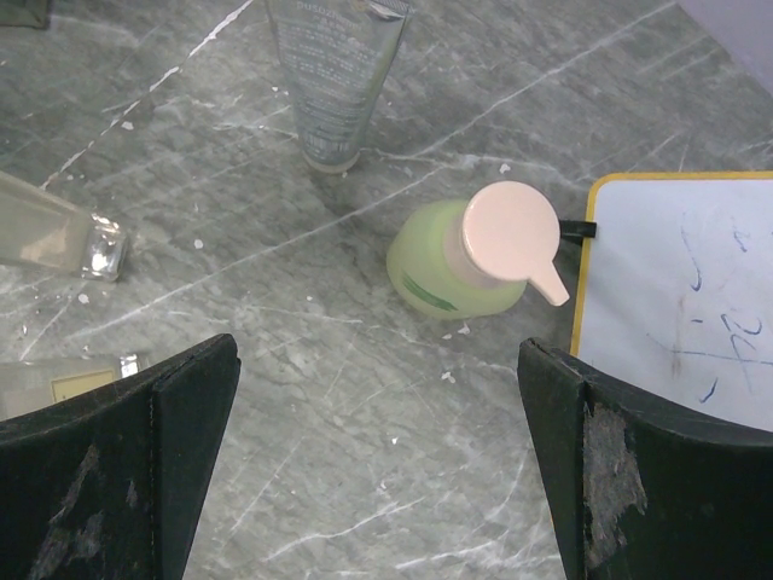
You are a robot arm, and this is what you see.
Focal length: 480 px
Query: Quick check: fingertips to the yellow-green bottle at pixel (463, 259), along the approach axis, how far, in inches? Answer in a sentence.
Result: The forward distance from the fingertips along the gripper's pointing direction to the yellow-green bottle at pixel (463, 259) is 3.0 in.
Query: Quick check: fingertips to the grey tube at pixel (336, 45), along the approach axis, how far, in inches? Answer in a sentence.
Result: The forward distance from the fingertips along the gripper's pointing direction to the grey tube at pixel (336, 45) is 6.7 in.
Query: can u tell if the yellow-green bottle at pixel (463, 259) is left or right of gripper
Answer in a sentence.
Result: With respect to the fingers, the yellow-green bottle at pixel (463, 259) is located on the right.
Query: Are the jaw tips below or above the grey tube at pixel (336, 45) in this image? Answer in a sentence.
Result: The jaw tips appear below the grey tube at pixel (336, 45) in the image.
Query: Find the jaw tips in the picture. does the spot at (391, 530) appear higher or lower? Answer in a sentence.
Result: In the picture, the spot at (391, 530) appears lower than the jaw tips.
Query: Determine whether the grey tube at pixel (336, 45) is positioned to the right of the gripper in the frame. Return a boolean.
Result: false
